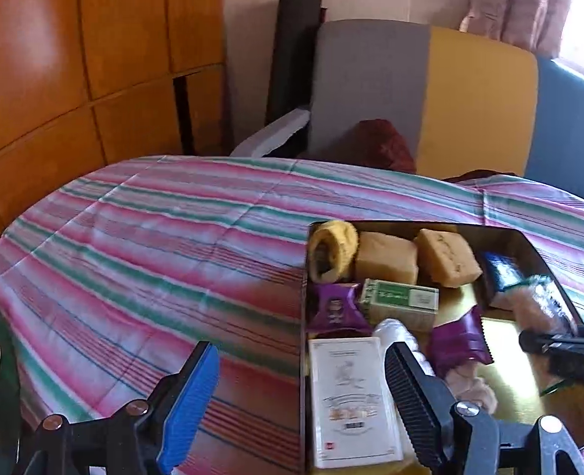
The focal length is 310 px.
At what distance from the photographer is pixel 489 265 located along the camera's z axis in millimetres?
308

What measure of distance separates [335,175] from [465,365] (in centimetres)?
40.0

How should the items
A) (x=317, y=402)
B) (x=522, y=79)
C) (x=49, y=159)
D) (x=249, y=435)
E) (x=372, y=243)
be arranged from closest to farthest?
(x=317, y=402) < (x=249, y=435) < (x=372, y=243) < (x=49, y=159) < (x=522, y=79)

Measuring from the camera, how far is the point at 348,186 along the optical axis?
0.515 meters

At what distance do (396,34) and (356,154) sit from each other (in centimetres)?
44.8

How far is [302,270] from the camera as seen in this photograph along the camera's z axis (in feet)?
1.177

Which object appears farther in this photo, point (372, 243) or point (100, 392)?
point (372, 243)

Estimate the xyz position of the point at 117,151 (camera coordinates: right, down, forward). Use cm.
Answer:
(-55.9, -28.6, 86.4)

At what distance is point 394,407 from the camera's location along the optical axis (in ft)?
0.549

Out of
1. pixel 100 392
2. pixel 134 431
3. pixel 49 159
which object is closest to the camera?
pixel 134 431

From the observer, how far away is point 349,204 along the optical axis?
469 millimetres

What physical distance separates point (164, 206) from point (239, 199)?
0.426 ft

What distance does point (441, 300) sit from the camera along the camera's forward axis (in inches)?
12.08

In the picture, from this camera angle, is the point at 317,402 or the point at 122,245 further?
the point at 122,245

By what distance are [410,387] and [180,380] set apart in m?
0.075

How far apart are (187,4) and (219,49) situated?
0.303 metres

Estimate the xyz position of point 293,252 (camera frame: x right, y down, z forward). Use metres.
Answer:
(0.002, 0.019, 0.386)

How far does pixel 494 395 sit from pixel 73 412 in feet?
1.287

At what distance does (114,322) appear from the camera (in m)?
0.298

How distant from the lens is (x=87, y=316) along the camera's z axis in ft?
0.997

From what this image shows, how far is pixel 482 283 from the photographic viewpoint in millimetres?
322

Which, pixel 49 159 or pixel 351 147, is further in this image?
pixel 351 147

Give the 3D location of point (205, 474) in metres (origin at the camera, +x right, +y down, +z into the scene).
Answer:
(-0.066, 0.174, 0.176)
